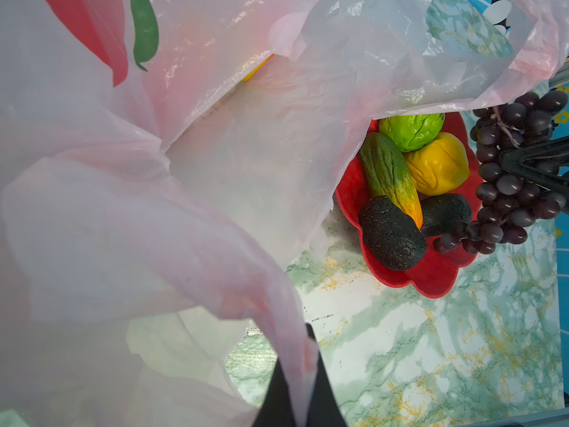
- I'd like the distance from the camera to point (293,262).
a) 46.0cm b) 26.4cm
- b
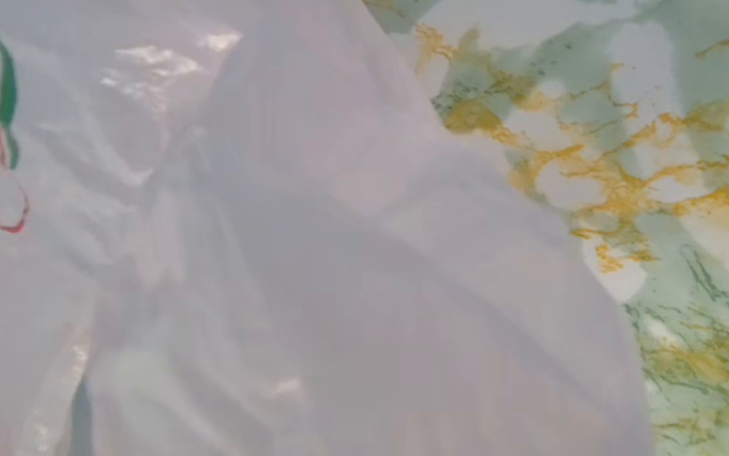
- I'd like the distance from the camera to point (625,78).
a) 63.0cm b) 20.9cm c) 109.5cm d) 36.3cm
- b
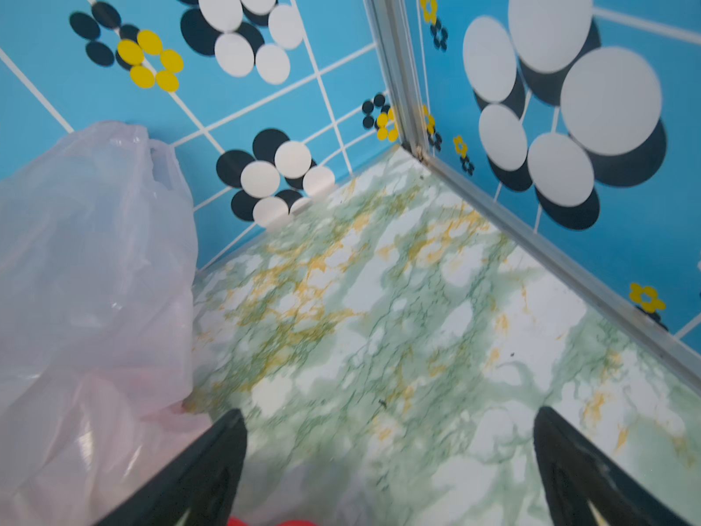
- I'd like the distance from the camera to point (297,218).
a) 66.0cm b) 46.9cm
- b
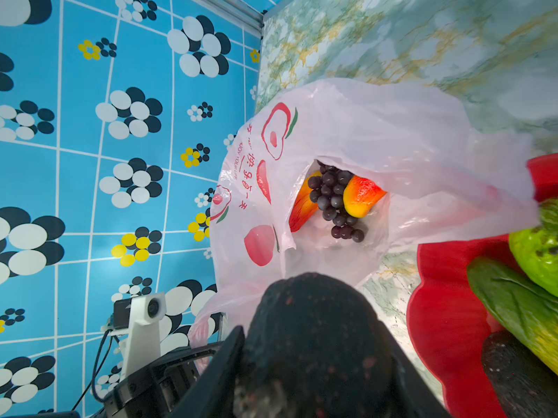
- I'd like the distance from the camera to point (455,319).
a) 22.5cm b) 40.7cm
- a
